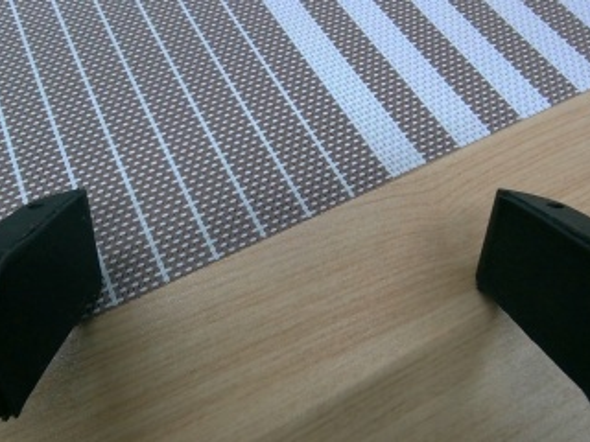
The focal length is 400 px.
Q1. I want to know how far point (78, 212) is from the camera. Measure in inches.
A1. roughly 3.0 in

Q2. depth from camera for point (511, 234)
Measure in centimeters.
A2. roughly 8.0 cm

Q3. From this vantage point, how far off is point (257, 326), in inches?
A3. roughly 3.5 in

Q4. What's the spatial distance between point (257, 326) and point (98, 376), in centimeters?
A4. roughly 3.6 cm

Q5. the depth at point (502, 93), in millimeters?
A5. roughly 124 mm

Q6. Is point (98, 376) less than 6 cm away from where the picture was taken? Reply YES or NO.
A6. NO

